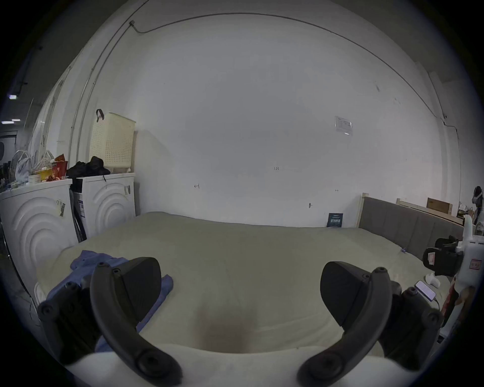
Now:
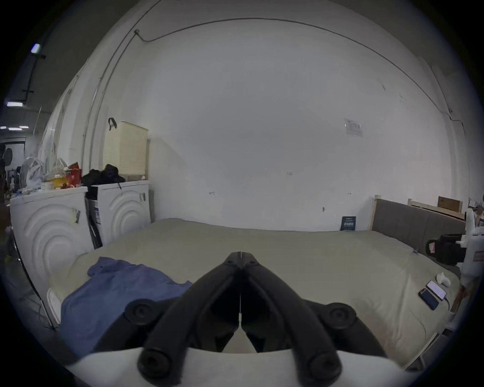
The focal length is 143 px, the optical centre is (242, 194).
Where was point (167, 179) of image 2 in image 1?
[152, 172]
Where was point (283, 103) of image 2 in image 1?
[273, 98]
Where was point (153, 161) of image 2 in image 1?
[139, 153]
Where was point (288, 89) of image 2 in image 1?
[279, 84]
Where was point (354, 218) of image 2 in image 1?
[341, 214]
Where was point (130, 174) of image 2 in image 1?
[116, 166]
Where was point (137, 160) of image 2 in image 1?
[123, 153]
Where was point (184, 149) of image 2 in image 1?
[171, 141]
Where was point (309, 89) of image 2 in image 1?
[300, 84]
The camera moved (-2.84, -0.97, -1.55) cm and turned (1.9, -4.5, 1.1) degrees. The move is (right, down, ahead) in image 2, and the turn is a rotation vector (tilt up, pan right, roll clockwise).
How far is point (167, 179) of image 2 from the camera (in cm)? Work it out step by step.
In image 1: (152, 172)
Lens distortion: too large to triangulate
Depth ≈ 122.2 cm
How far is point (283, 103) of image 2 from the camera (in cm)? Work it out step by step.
In image 1: (273, 98)
Lens distortion: too large to triangulate
Depth ≈ 105.2 cm
